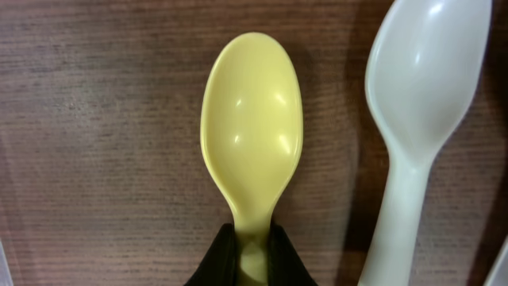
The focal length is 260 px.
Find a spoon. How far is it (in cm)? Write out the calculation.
Location: (251, 112)
Edges: (204, 158), (298, 158)
Apparent size = 298 − 204 = 94 px
Real size ≈ 3.1 cm
Distance from the camera = focal length × real size ÷ apparent size = 260 × 3.1 ÷ 94 = 8.6 cm
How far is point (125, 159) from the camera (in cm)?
9.6
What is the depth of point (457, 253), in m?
0.096
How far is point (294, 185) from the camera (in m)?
0.094
